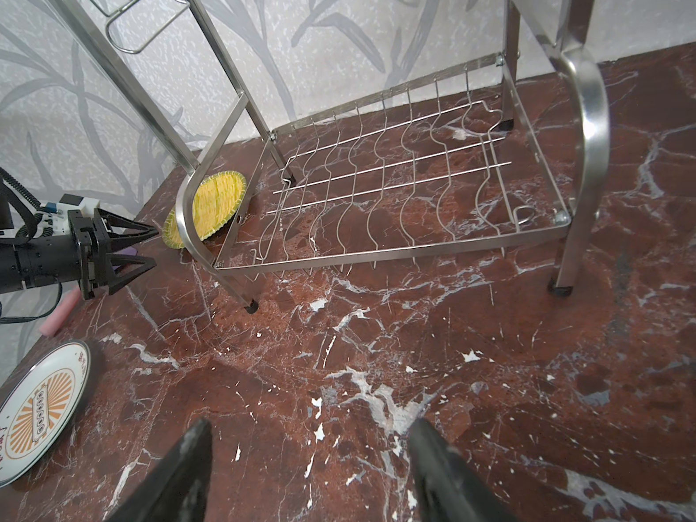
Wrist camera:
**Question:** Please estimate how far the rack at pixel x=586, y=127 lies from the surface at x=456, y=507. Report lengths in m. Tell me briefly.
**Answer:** About 0.200 m, straight-line.

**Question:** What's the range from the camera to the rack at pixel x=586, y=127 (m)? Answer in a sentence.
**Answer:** It's 0.187 m away.

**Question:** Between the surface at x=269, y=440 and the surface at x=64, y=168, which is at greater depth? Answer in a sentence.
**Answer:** The surface at x=64, y=168 sits farther back.

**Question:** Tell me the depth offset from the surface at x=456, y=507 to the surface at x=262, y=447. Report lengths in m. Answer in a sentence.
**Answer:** The gap is 0.198 m.

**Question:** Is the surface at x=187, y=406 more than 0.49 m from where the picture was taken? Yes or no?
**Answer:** No.

